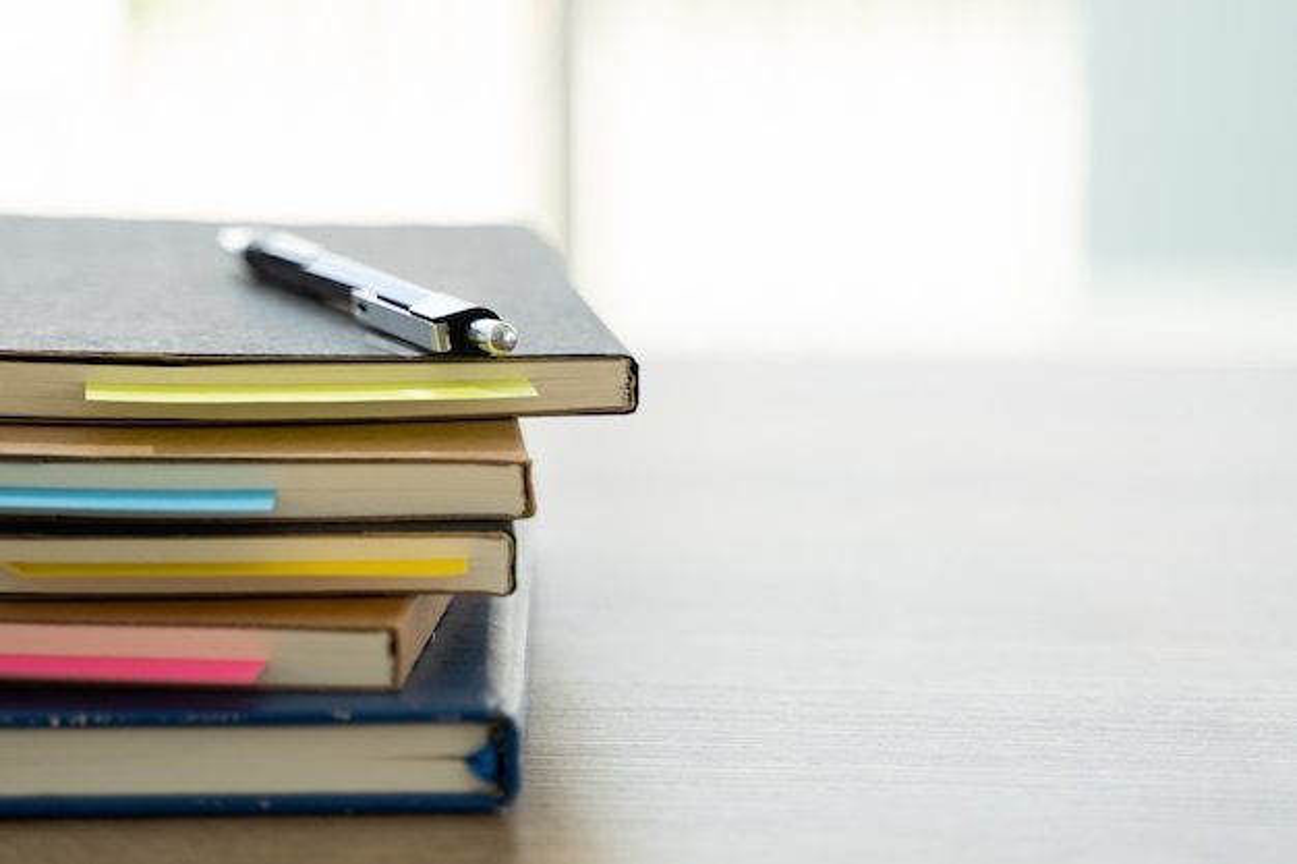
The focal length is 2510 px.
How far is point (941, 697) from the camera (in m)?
0.462
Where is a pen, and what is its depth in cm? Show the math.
Location: (371, 295)
Opposite edges: (218, 235), (512, 349)
Apparent span = √((512 − 218)² + (349 − 235)²) = 315 px
True span ≈ 5.7 cm
Distance = focal length × true span / apparent span = 2510 × 5.7 / 315 = 45.4 cm
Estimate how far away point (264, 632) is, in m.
0.395
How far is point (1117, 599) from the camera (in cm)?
54.2
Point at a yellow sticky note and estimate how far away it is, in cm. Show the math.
Location: (309, 394)
Opposite edges: (85, 394), (533, 390)
Apparent span = √((533 − 85)² + (394 − 390)²) = 448 px
True span ≈ 7.3 cm
Distance = focal length × true span / apparent span = 2510 × 7.3 / 448 = 40.9 cm
